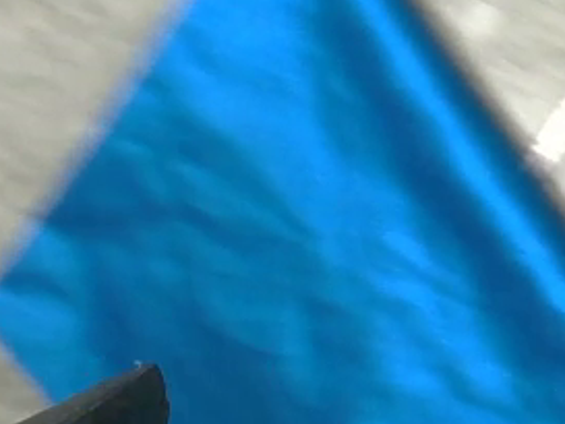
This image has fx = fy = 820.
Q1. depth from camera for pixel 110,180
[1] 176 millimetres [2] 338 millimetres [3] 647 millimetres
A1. 2

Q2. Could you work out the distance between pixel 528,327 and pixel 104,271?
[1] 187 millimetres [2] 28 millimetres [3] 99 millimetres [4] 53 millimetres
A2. 1

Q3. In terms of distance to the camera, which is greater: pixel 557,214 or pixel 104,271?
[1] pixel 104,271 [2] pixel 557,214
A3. 1

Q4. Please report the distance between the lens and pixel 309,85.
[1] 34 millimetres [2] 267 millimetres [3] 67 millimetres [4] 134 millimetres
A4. 2

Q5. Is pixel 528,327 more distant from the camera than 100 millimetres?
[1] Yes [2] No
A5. 1

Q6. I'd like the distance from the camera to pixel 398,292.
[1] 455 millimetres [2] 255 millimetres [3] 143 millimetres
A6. 2

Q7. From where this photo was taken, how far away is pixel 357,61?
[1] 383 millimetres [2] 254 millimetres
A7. 2

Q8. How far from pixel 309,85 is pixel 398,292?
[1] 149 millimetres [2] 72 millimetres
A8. 2

